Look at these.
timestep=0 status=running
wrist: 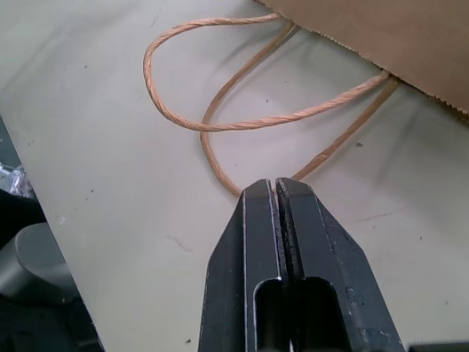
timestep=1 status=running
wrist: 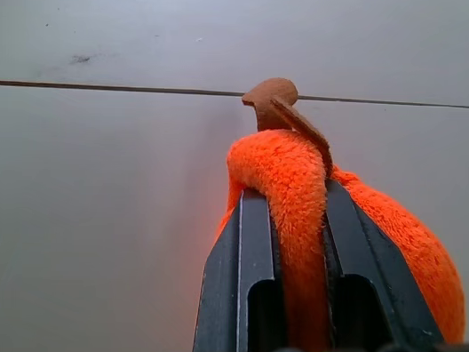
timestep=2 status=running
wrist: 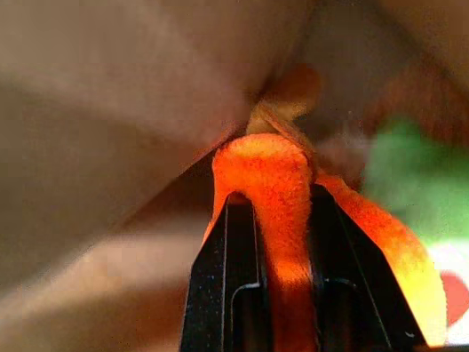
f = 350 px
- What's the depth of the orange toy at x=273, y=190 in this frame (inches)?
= 3.5
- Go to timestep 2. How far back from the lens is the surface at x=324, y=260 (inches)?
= 3.0
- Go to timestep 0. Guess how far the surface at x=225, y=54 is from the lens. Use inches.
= 7.8
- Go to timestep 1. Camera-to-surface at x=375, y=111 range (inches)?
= 6.9
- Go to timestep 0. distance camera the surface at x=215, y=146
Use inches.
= 6.8
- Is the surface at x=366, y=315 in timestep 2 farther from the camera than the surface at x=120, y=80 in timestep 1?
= no
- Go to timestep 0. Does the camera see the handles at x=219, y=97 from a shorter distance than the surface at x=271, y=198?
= no
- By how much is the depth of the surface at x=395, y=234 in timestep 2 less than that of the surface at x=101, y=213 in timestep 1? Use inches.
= 0.9
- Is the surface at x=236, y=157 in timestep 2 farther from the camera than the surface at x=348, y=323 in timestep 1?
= yes
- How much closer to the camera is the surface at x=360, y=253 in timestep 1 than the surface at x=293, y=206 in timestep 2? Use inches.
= 0.8
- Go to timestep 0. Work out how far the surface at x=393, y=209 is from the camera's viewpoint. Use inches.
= 5.1
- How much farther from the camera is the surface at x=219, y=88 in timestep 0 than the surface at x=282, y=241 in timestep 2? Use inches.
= 4.1
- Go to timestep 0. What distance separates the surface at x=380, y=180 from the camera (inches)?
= 5.4
